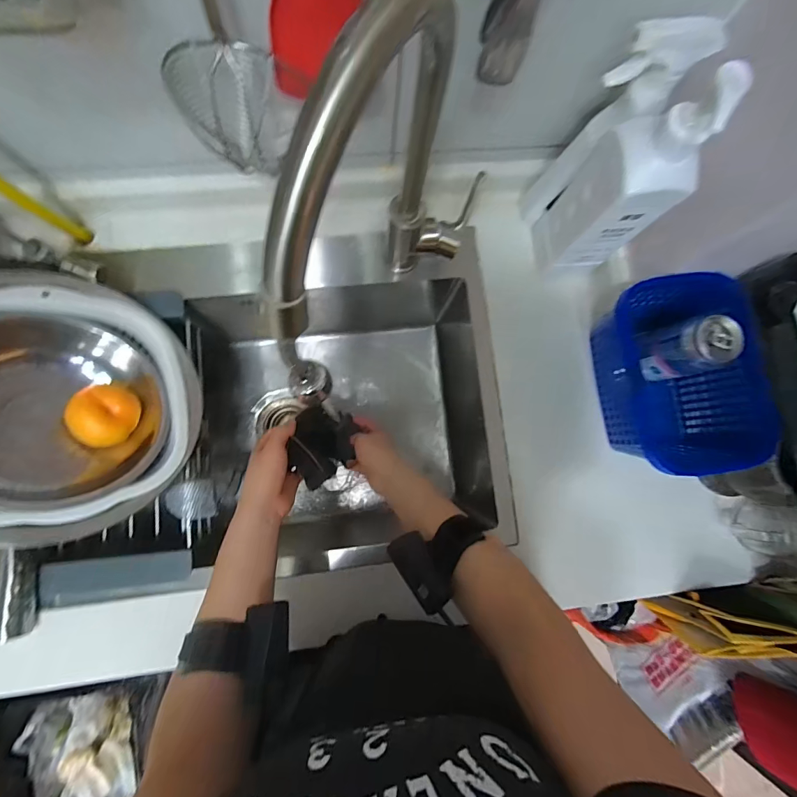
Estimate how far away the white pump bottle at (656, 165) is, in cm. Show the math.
Opposite edges: (533, 251), (751, 83)
Real span ≈ 30.3 cm
Apparent span = √((751 − 533)² + (251 − 83)²) = 275 px
Focal length ≈ 400 px
Depth = focal length × real span ÷ apparent span = 400 × 30.3 ÷ 275 = 44.1 cm
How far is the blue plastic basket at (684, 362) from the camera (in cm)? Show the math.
Opposite edges: (684, 273), (684, 477)
Real span ≈ 26.1 cm
Apparent span = 477 − 273 = 204 px
Depth = focal length × real span ÷ apparent span = 400 × 26.1 ÷ 204 = 51.2 cm
